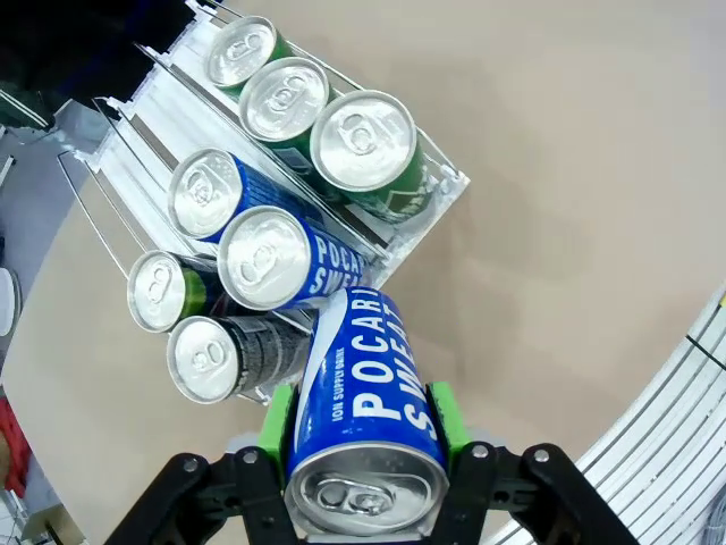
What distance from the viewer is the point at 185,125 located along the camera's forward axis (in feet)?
1.257

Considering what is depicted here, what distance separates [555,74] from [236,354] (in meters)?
0.335

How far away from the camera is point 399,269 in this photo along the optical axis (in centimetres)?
32.6

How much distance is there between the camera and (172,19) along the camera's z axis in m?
0.402

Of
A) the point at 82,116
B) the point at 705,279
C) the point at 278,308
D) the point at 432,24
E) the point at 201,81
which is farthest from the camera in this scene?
the point at 82,116

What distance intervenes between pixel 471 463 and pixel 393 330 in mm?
82

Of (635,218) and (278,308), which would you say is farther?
(635,218)

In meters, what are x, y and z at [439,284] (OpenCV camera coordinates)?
(0.059, 0.008, 0.318)

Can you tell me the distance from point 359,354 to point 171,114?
379 millimetres

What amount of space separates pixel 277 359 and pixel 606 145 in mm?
310

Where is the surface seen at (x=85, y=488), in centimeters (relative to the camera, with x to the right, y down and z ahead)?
(-38.5, 29.5, 41.2)

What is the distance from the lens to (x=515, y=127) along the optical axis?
309 mm

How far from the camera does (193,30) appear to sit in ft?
1.291

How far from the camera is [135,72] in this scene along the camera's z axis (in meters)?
0.417

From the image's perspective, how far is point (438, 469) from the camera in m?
0.106

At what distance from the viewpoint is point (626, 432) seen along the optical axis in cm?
38.4

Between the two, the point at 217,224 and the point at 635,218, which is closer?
the point at 217,224

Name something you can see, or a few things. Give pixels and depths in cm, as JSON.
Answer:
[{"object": "blue can", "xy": [366, 382], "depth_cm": 13.0}, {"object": "dispenser", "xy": [148, 103], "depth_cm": 40.2}]
